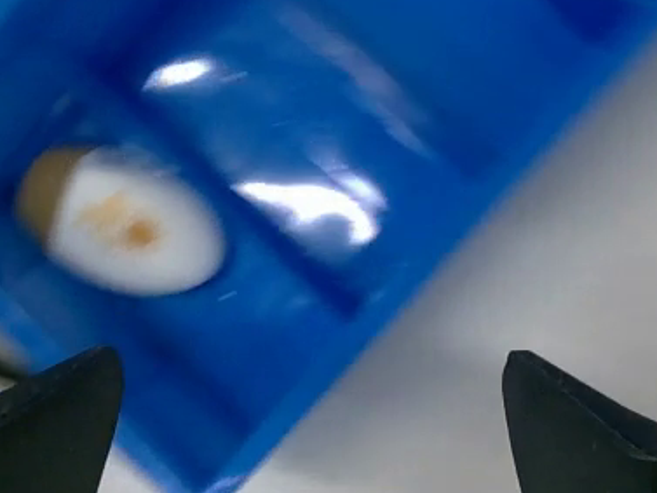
nearer item, the spot at (x=89, y=357) vs the white oval compact at (x=119, y=225): spot at (x=89, y=357)
the spot at (x=318, y=425) z distance from camera (millimeters): 332
the spot at (x=276, y=467) depth (millimeters): 335
